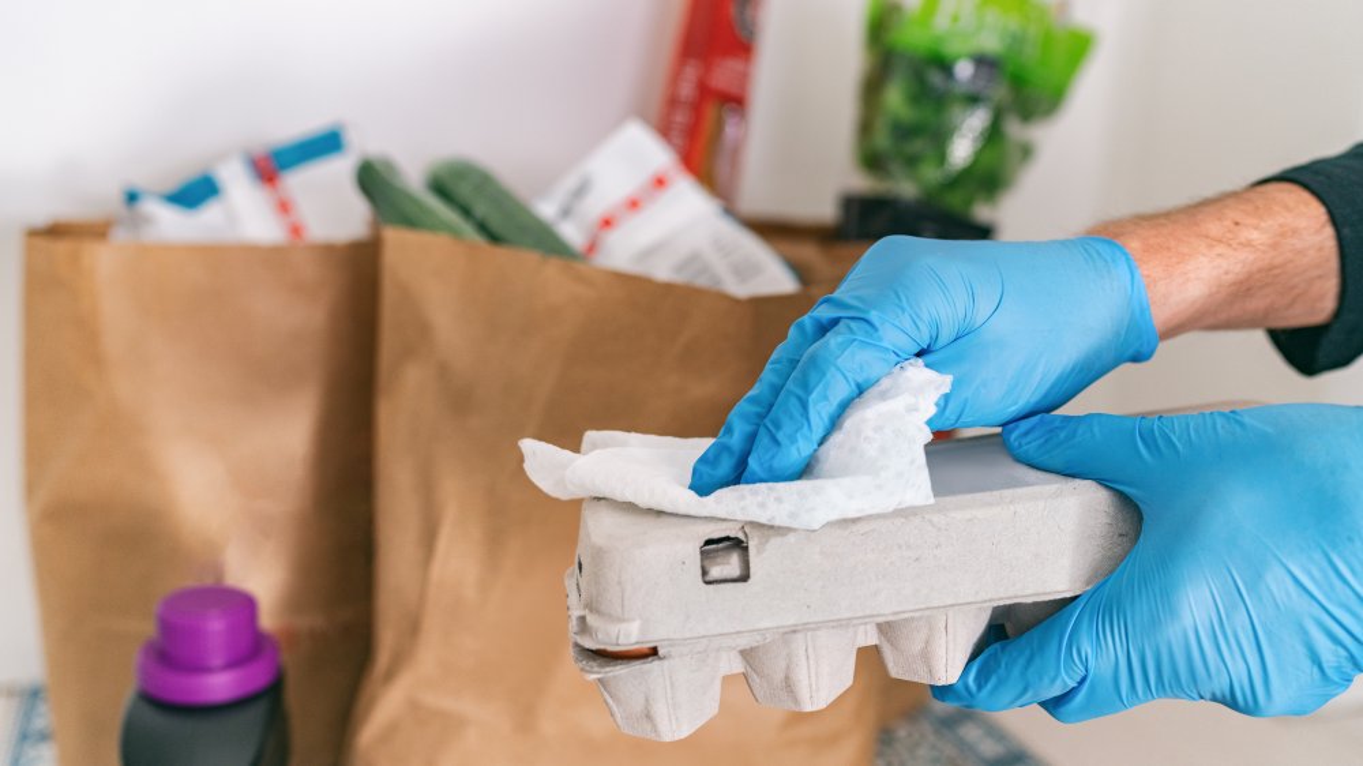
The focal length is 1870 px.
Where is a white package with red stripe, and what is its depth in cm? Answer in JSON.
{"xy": [657, 220], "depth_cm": 93.7}
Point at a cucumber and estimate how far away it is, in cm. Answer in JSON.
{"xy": [494, 207], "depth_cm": 89.1}
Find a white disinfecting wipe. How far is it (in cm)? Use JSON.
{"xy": [807, 502], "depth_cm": 61.2}
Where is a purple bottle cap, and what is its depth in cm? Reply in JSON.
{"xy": [207, 649], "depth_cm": 76.5}
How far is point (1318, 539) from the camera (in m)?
0.670
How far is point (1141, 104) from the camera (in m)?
1.103
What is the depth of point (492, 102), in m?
1.032
